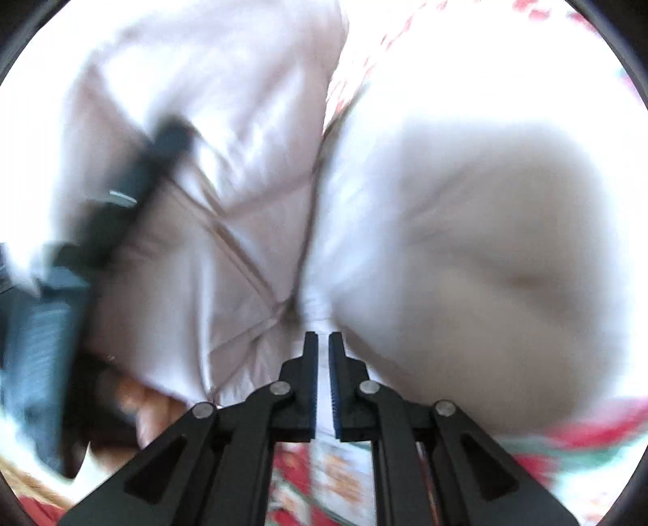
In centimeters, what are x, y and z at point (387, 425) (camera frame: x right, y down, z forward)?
(1.8, 3.8, 5.3)

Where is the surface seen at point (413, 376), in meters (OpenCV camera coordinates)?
(0.034, 0.036, 0.079)

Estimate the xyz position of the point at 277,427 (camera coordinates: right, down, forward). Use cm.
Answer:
(-1.1, 4.2, 5.9)

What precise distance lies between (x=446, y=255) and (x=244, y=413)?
0.269 feet

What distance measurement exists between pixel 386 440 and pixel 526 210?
0.265ft

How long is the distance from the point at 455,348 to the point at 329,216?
0.089 m

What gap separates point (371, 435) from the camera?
58 millimetres

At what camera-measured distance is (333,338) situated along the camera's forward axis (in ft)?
0.318

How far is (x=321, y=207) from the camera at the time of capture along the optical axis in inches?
5.16

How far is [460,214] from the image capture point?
0.079 meters

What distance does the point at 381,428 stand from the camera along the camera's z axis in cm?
5.3

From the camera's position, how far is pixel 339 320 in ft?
0.368

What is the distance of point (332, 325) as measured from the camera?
115 millimetres

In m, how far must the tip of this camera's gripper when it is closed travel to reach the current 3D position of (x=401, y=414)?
0.076

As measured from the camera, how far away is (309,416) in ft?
0.206

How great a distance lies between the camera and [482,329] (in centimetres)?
6.4

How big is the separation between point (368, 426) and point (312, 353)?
0.039m
